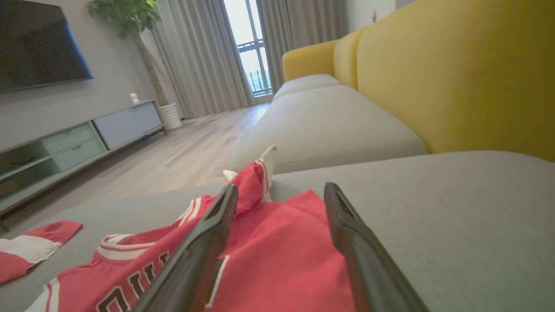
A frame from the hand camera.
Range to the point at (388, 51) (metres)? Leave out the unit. 0.79
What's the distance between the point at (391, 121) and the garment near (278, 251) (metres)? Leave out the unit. 0.60
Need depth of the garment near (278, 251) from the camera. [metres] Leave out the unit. 0.19
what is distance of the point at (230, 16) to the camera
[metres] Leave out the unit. 3.20
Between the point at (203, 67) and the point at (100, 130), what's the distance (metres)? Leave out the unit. 2.06
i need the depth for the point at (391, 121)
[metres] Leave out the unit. 0.63
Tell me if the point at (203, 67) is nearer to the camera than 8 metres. Yep.
